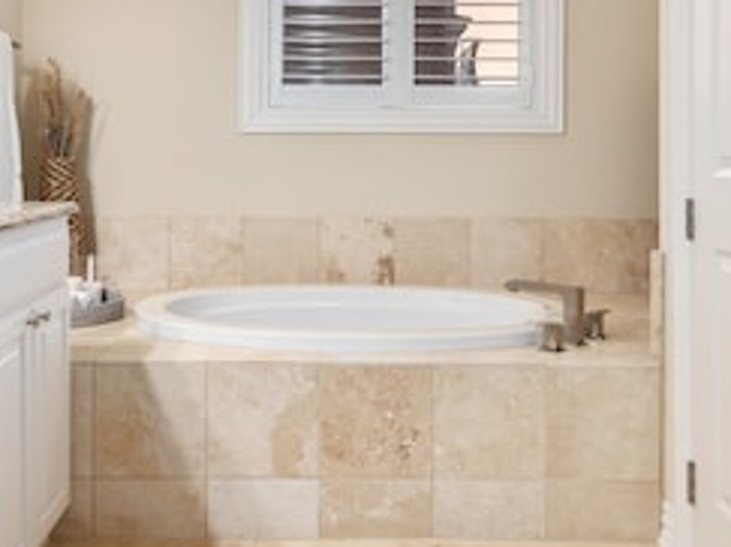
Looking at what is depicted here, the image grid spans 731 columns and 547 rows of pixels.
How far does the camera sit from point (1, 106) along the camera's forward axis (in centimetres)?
296

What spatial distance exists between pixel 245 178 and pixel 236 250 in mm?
274

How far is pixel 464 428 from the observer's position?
2.61 meters

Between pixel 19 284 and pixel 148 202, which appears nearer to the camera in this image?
pixel 19 284

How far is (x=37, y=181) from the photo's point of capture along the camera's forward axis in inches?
136

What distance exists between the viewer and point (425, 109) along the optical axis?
11.6 ft

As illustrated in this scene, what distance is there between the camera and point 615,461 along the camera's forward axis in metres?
2.64

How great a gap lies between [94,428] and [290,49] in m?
1.63

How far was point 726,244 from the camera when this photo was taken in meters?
2.16

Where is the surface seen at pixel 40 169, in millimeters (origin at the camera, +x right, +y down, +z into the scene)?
(-1214, -391, 3453)

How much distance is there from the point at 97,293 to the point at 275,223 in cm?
77

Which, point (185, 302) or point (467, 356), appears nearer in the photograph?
point (467, 356)

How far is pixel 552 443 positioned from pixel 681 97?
97 centimetres

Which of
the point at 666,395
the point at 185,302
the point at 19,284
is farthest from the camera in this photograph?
the point at 185,302

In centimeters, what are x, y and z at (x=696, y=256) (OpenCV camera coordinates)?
(79, -5, 232)

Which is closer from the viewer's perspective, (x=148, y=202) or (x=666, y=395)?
(x=666, y=395)

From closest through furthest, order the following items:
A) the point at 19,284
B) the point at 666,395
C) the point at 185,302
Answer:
the point at 19,284 < the point at 666,395 < the point at 185,302

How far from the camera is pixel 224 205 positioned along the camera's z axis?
356 centimetres

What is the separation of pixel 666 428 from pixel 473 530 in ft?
1.88

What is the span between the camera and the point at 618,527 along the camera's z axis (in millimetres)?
2660

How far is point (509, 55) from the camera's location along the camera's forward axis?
3536 millimetres

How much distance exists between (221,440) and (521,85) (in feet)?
5.87

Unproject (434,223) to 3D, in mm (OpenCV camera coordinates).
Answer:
(253, -196, 3580)
